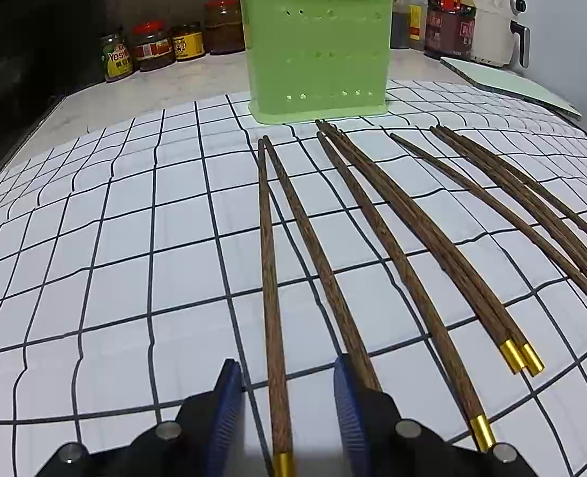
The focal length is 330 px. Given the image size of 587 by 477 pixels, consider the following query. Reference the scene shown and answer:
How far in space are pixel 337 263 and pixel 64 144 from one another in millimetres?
390

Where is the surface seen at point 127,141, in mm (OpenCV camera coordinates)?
(-170, -107, 303)

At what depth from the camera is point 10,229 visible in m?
0.208

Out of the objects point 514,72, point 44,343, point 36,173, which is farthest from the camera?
point 514,72

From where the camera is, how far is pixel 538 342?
125mm

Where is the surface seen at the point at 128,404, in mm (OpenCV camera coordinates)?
(-68, 66, 110)

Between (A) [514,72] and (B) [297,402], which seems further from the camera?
(A) [514,72]

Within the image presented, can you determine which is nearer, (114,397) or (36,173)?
(114,397)

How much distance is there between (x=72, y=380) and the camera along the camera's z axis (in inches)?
4.56

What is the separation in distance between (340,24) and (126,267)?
26.2 cm

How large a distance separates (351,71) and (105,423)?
32.6 cm

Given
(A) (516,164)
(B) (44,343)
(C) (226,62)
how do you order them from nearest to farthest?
(B) (44,343) < (A) (516,164) < (C) (226,62)

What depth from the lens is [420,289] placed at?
148 millimetres

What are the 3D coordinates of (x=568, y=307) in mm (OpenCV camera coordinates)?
(159, 32, 138)

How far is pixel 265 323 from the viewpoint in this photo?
13.9 cm

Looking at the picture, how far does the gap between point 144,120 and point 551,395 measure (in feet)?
1.428

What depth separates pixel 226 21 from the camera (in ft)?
1.944

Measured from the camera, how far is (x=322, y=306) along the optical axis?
14.6cm

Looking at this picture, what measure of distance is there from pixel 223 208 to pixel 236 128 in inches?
5.05

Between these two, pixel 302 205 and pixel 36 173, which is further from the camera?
pixel 36 173

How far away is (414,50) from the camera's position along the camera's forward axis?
0.697 metres

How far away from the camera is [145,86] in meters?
0.507

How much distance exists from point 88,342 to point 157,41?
68.3 centimetres
